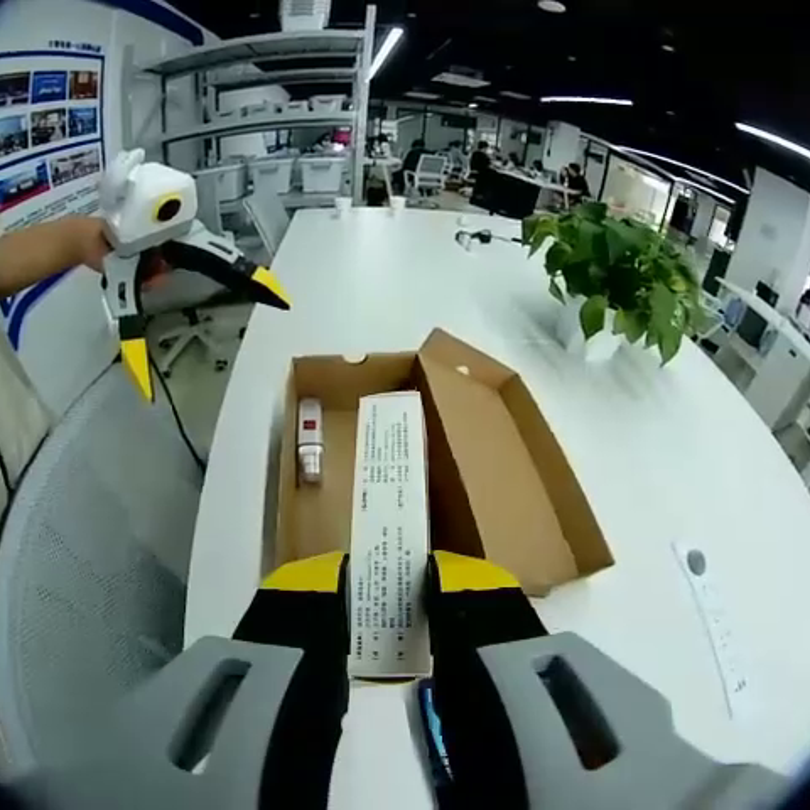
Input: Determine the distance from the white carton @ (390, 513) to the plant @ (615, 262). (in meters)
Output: 0.547 m
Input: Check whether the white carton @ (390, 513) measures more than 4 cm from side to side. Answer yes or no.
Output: No
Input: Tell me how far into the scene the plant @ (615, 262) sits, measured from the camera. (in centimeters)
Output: 45.1 cm
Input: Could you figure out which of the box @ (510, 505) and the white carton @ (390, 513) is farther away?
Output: The box
